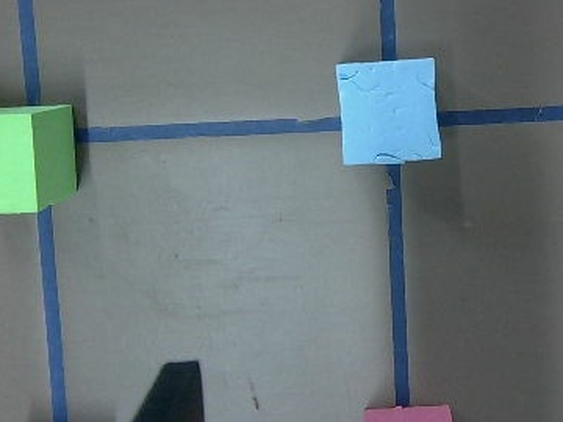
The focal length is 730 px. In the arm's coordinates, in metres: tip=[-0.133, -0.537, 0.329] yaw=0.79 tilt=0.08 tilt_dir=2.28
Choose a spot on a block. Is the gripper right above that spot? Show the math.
Block: at (2, 158)
Going straight down, the gripper lands at: (382, 179)
Gap right in the image ≈ -0.227 m
Gap up in the image ≈ 0.026 m
Image right, in the arm's axes = (cos(yaw), sin(yaw)) = (cos(0.79), sin(0.79)) = (0.704, 0.710)
Image up, in the arm's axes = (-sin(yaw), cos(yaw)) = (-0.710, 0.704)
Move = gap right · image right + gap up · image up = -0.227 · (0.704, 0.710) + 0.026 · (-0.710, 0.704) = (-0.178, -0.143) m
Goal = tip + move = (-0.133, -0.537) + (-0.178, -0.143) = (-0.311, -0.680) m
Distance to move = √((-0.178)² + (-0.143)²) = 0.228 m
Lined up (within 0.02 m)? 0.228 ≥ 0.02, so no
